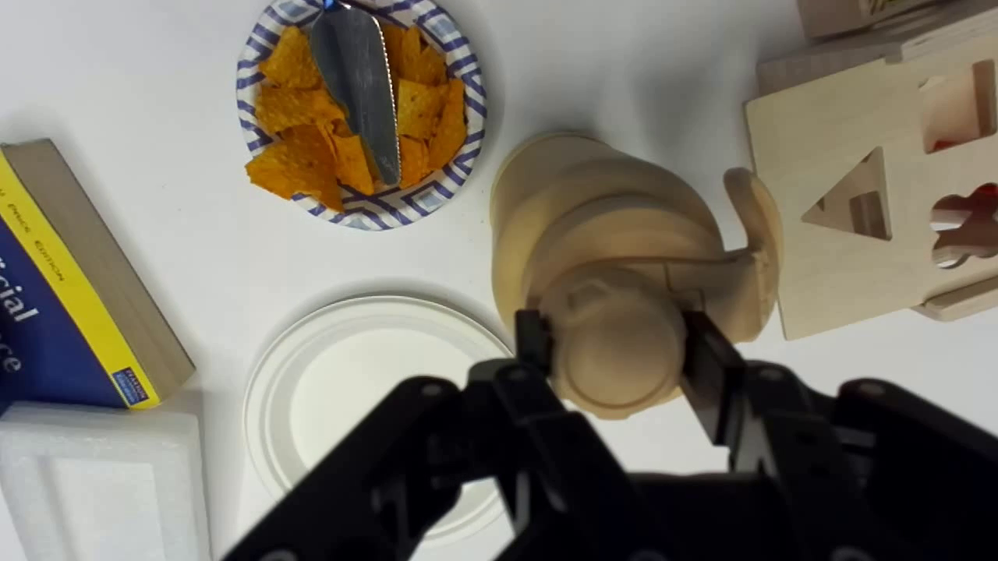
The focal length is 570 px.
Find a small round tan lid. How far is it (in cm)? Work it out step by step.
Pixel: (618, 326)
Edge pixels: (605, 268), (628, 416)
Span in pixels = sqrt((628 - 605)^2 + (416 - 268)^2) = 150 px
True span: about 4.3 cm
Distance = focal length * true span / span in pixels = 570 * 4.3 / 150 = 16.3 cm
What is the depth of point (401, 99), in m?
0.343
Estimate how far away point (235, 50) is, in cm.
36.9
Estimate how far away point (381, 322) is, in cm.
42.2
